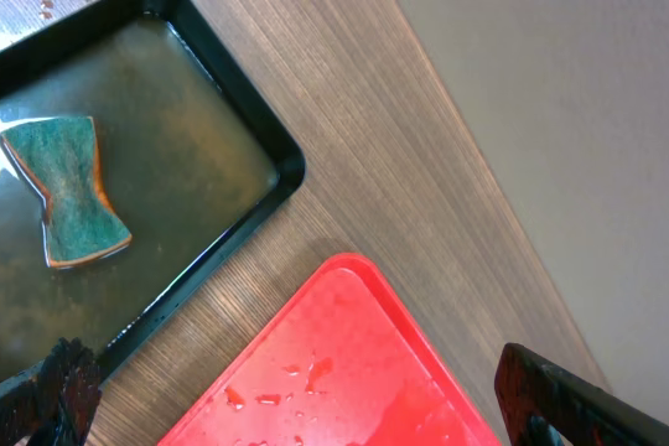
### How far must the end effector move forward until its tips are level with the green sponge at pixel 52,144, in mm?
170 millimeters

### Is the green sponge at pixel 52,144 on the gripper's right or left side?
left

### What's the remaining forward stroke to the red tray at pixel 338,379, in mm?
205 millimeters

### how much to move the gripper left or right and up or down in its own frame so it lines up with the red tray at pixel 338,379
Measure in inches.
right: 1.5 inches, then down: 8.9 inches

